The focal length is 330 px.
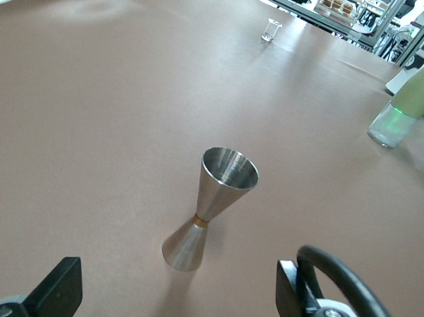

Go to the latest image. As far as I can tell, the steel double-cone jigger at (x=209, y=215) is 0.281 m from the camera.
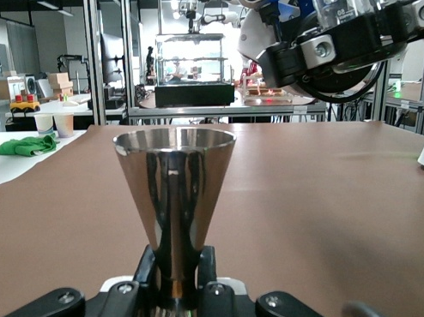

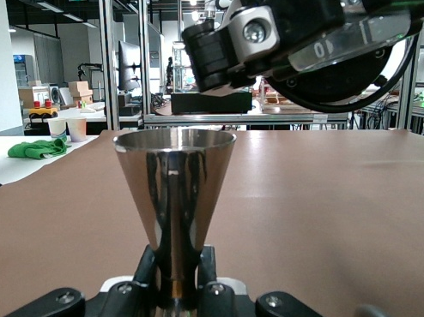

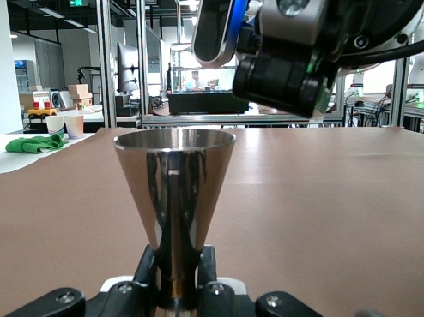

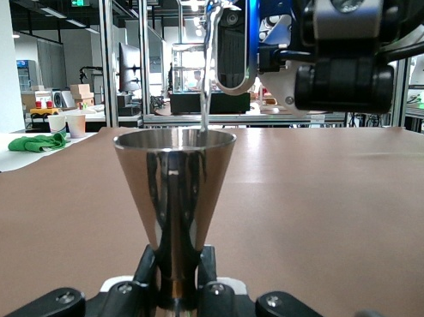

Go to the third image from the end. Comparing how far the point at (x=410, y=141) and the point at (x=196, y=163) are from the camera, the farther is the point at (x=410, y=141).
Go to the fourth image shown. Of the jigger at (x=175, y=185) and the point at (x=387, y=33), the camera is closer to the jigger at (x=175, y=185).
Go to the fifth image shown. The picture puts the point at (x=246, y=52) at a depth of 0.243 m.
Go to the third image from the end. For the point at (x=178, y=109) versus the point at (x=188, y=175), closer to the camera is the point at (x=188, y=175).
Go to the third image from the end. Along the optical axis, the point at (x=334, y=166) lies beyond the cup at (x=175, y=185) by 0.697 m.
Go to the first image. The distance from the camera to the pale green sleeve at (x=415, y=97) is 0.701 m.
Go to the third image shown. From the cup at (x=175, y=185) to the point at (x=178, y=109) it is 1.872 m.
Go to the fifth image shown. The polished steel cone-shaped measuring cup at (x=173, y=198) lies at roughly 0.117 m from the camera.
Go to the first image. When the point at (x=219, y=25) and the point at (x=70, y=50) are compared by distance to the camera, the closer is the point at (x=70, y=50).
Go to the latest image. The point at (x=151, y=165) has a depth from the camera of 0.113 m.
